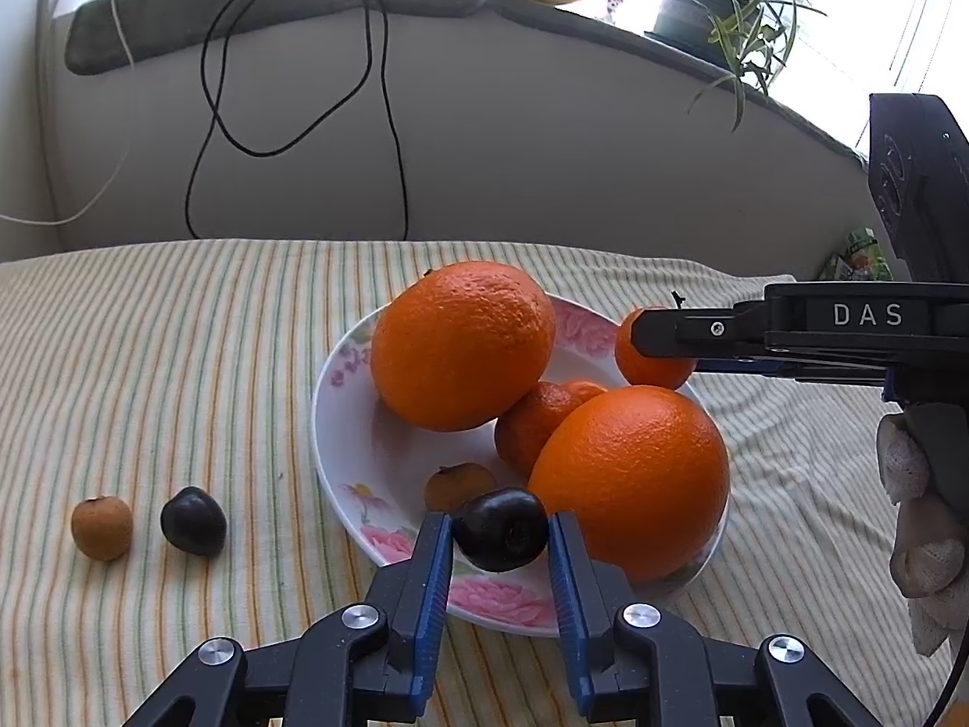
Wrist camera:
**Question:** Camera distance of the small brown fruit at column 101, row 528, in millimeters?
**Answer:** It's roughly 125 millimeters from the lens.

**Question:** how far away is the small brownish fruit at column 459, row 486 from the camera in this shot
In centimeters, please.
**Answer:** It's 16.9 centimeters away.

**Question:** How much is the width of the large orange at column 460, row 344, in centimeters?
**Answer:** About 7.0 centimeters, judging by the image.

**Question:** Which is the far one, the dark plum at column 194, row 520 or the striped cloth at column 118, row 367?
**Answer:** The striped cloth is farther.

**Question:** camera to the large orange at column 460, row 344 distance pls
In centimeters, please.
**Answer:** Roughly 15.5 centimeters.

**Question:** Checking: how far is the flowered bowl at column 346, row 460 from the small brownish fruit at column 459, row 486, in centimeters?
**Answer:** The distance is about 4.1 centimeters.

